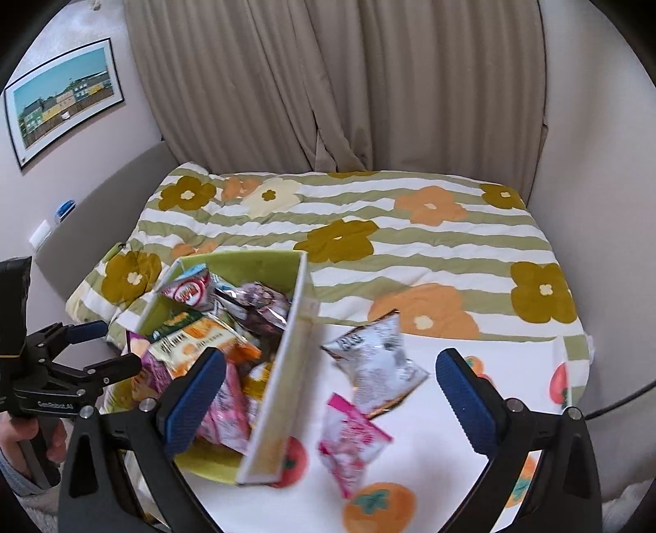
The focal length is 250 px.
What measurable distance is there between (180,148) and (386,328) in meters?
1.51

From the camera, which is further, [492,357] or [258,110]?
[258,110]

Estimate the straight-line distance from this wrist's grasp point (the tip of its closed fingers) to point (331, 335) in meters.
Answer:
0.25

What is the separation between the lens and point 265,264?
354 millimetres

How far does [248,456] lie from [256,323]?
160mm

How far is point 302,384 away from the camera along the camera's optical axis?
0.32 m

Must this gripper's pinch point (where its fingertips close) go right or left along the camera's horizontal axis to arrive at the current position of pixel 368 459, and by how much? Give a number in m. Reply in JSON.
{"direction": "right", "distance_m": 0.047}

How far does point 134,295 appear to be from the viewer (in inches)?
27.52

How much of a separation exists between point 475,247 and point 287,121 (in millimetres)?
989

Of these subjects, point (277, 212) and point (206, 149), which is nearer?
point (277, 212)

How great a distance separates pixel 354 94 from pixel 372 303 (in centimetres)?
89.9

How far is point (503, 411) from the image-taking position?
0.06m

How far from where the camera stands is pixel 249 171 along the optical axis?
1300 mm

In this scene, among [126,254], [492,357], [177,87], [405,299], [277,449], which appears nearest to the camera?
[277,449]

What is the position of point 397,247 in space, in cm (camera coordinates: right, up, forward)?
(20.6, 9.5, 72.6)

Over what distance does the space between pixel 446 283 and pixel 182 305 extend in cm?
60.1

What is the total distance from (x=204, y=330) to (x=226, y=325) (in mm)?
33

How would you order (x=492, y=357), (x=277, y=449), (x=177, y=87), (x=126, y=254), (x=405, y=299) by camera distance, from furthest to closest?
(x=177, y=87) → (x=126, y=254) → (x=405, y=299) → (x=492, y=357) → (x=277, y=449)

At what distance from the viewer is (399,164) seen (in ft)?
3.58

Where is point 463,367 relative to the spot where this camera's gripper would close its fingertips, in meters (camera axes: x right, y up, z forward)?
(0.055, 0.000, -0.041)

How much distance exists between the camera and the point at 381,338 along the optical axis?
0.28m

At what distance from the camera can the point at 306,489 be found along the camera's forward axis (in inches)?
9.00

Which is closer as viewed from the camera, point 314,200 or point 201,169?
point 314,200

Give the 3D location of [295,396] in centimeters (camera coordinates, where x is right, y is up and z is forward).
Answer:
(-3.9, -14.2, 28.0)

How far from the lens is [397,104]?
0.90 meters

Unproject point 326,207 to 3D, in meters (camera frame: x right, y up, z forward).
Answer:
(-0.006, 0.272, 0.928)

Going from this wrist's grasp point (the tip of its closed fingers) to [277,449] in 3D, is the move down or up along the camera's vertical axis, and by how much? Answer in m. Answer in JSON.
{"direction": "down", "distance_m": 0.145}
